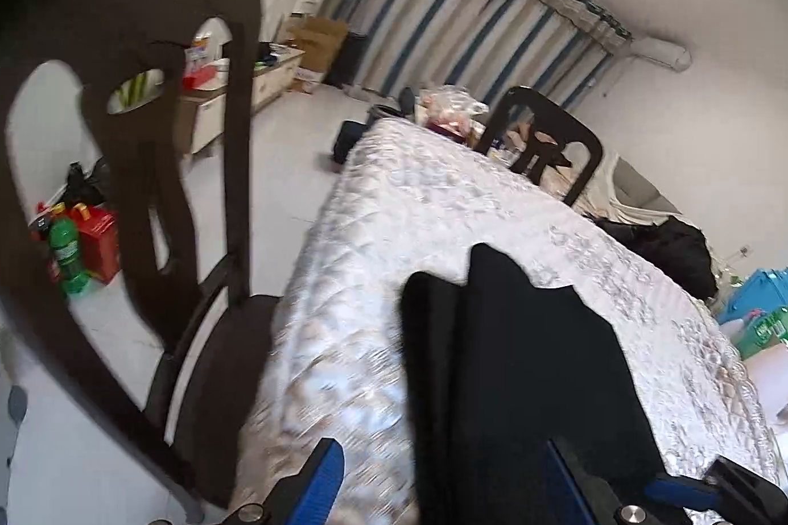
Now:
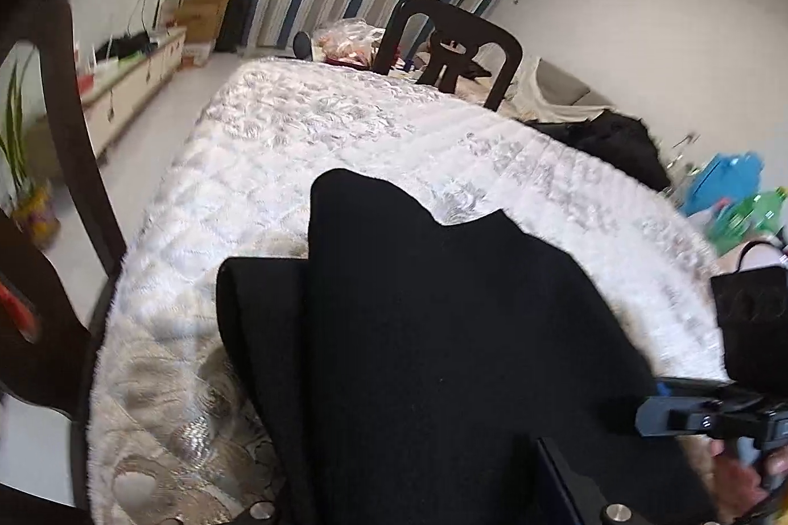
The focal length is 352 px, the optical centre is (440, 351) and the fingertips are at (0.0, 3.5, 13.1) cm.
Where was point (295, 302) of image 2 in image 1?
[453, 316]
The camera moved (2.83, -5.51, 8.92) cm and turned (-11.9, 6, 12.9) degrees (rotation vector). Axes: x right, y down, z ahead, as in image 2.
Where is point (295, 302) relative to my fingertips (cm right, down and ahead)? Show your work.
Match in image 1: (453, 316)
Lens distortion: too large to triangulate
Depth by eye ≈ 11.4 cm
Right of the camera ≈ -5.1 cm
Down from the camera ≈ -1.7 cm
Offset = (right, down, depth) − fingertips = (-5.1, -1.7, 11.4) − (0.0, 3.5, 13.1) = (-5.1, -5.2, -1.7) cm
Between the fingers? no
